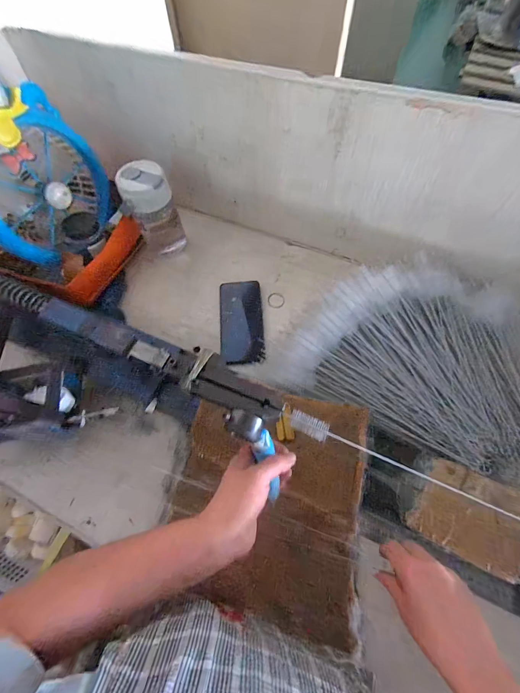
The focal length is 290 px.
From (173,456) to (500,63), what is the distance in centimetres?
274.1

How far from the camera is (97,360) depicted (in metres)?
0.46

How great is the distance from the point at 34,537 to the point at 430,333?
0.91 meters

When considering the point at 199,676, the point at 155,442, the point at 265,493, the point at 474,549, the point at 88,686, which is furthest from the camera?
the point at 155,442

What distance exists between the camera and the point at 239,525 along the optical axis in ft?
0.90

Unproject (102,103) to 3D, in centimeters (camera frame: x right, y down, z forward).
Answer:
(-27.5, -42.5, 50.4)

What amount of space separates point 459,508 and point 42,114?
79.4 centimetres

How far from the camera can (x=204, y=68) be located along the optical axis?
1.348 ft

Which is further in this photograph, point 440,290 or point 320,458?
point 440,290

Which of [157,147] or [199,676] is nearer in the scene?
[199,676]

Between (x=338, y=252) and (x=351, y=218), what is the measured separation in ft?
0.23

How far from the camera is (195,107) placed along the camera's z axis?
459 millimetres

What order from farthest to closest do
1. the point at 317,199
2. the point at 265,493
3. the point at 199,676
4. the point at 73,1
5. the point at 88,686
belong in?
1. the point at 73,1
2. the point at 317,199
3. the point at 265,493
4. the point at 199,676
5. the point at 88,686

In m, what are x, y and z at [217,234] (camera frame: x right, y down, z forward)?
(-0.090, -0.237, 0.614)

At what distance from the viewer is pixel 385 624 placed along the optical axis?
1.220ft

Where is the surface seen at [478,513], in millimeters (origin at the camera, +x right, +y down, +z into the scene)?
(267, 204, 353)

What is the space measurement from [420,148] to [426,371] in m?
0.30

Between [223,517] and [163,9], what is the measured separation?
3.576 feet

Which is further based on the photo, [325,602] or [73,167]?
[73,167]

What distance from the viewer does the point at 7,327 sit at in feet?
1.52

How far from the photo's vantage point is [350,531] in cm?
37.8

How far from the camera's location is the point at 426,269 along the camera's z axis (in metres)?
0.46

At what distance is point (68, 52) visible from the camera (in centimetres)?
46.0
